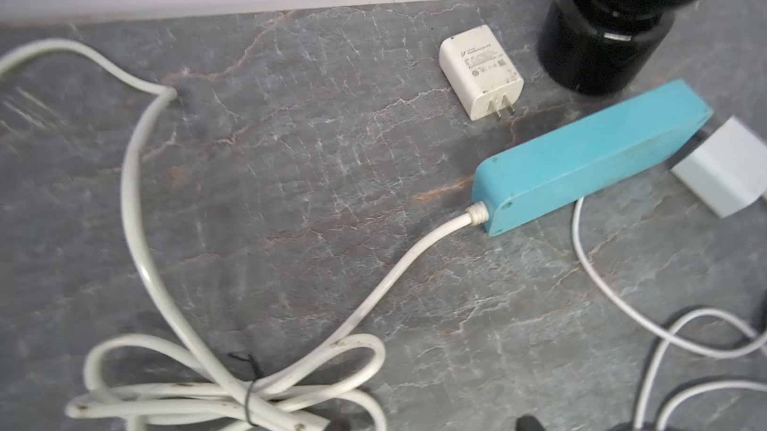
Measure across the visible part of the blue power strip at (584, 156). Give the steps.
True size: about 16.3 cm
Edges: (481, 202), (706, 104)
Size in the image = sqrt((706 - 481)^2 + (202 - 104)^2) = 245 px
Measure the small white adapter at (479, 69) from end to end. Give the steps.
True size: about 6.6 cm
Edges: (459, 34), (502, 108)
Size in the image = sqrt((502 - 459)^2 + (108 - 34)^2) = 86 px
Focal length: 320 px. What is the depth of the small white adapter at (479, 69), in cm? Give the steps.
Depth = focal length * true size / size in the image = 320 * 6.6 / 86 = 24.6 cm
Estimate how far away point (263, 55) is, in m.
0.28
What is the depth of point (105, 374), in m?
0.21
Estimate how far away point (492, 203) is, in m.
0.20
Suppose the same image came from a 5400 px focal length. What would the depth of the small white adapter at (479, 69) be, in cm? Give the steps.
Depth = focal length * true size / size in the image = 5400 * 6.6 / 86 = 414.4 cm
